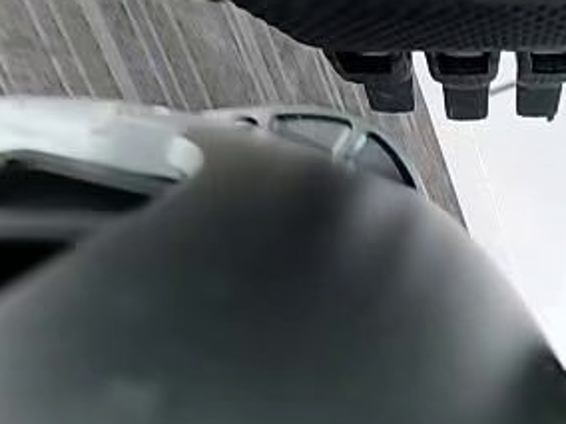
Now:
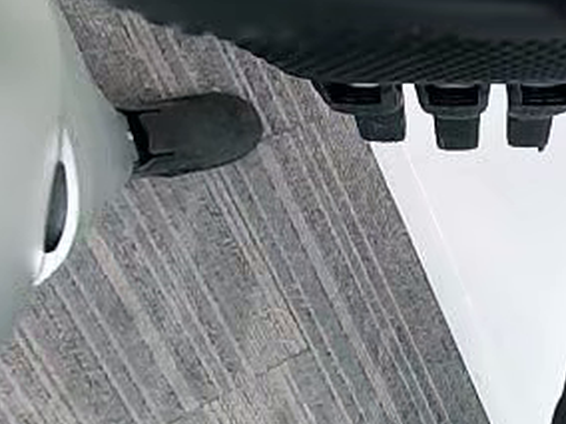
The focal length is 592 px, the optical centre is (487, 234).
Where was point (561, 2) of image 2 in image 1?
on the gripper
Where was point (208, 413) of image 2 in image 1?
out of view
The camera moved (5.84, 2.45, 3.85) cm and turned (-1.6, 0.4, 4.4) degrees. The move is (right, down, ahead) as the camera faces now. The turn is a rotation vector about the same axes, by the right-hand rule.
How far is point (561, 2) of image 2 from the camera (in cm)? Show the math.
Match in image 1: it moves with the camera, so can't triangulate
Depth by eye ≈ 5.5 cm
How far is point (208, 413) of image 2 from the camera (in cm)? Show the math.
Match in image 1: out of view, so can't triangulate
Depth by eye ≈ 60.7 cm
